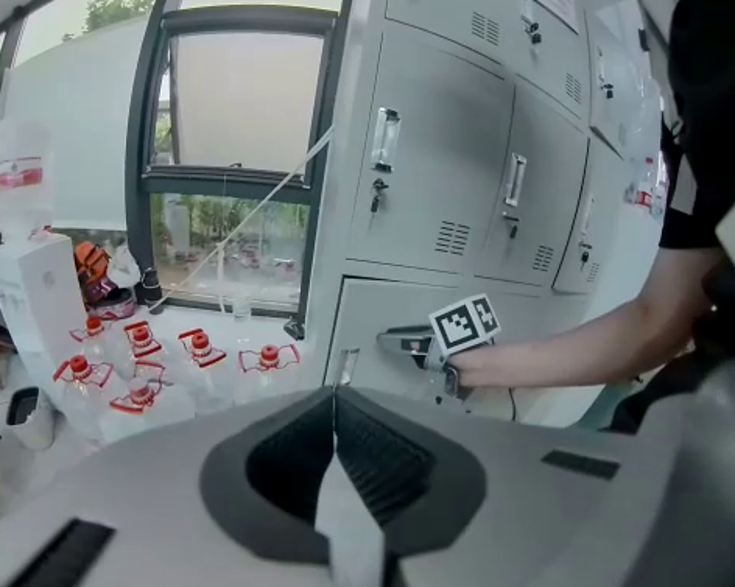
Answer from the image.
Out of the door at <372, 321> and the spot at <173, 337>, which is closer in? door at <372, 321>
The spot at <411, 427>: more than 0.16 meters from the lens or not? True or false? False.
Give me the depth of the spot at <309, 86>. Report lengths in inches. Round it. 33
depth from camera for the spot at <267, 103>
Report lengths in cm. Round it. 84
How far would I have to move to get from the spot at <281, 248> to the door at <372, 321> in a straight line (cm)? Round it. 86
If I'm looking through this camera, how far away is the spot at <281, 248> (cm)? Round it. 116
